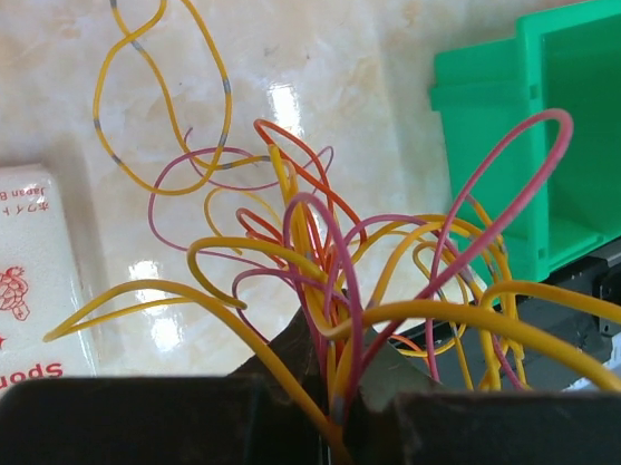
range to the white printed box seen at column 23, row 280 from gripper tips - 131 mm
